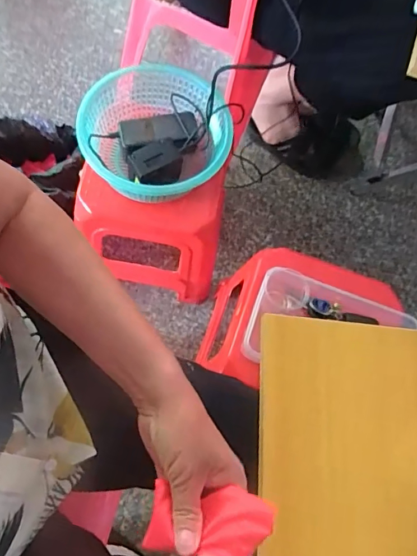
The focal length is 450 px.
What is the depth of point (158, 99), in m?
0.698
